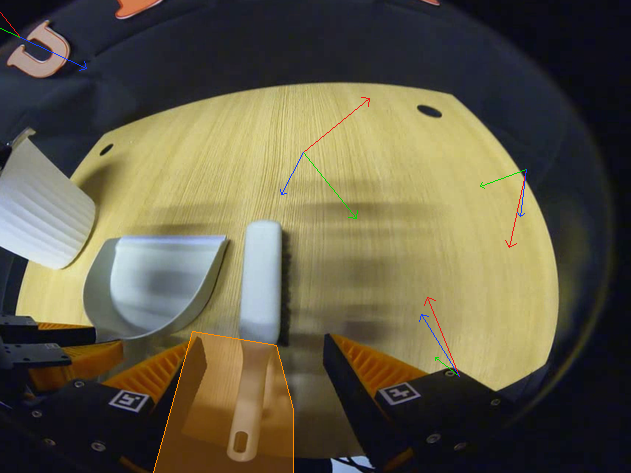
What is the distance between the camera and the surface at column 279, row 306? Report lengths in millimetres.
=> About 180 mm
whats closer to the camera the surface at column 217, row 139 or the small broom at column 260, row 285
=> The small broom at column 260, row 285
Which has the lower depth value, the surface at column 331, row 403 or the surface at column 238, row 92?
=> The surface at column 331, row 403
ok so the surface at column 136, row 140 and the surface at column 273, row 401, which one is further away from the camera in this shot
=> The surface at column 136, row 140
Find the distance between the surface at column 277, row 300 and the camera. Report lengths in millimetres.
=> About 180 mm
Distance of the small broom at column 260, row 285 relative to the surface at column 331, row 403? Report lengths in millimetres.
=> About 146 mm
